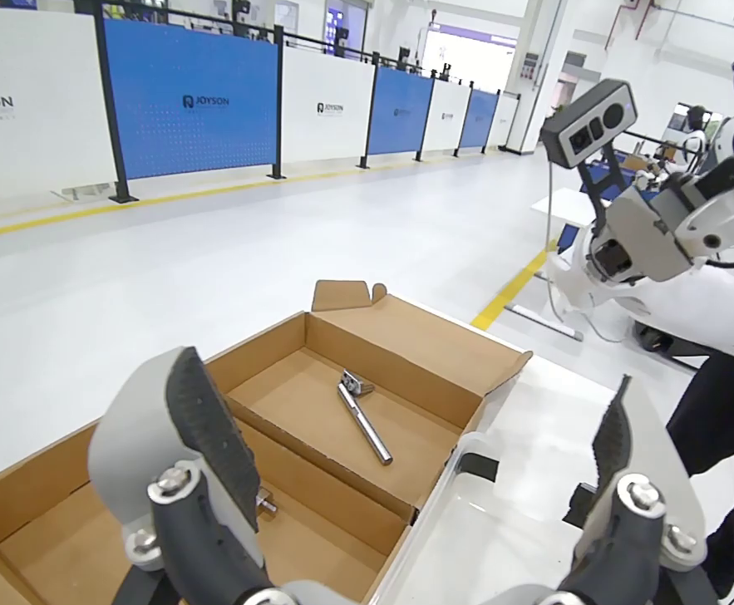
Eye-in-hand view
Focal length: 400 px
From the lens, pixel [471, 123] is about 17.6 feet away.
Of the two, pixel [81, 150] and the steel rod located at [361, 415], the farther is pixel [81, 150].
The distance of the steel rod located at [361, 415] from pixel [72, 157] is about 9.6 feet.
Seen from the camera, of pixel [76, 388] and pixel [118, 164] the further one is pixel [118, 164].
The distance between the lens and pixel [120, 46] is 8.5 feet.
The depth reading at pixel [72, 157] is 8.6 feet.
